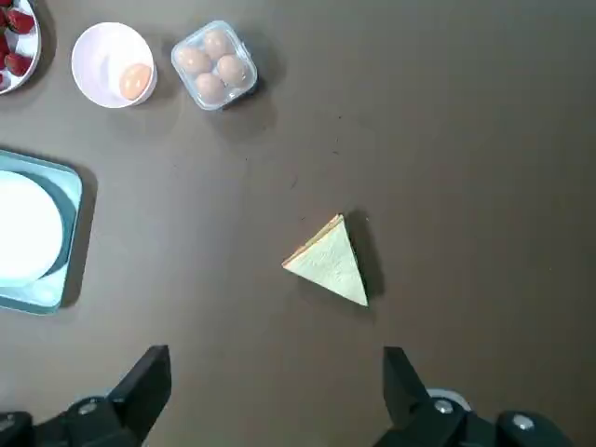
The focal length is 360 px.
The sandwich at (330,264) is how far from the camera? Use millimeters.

548

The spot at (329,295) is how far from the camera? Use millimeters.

603

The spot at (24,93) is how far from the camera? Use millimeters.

564

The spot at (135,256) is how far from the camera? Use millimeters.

594

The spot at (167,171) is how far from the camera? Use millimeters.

578

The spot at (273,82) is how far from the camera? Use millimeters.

562

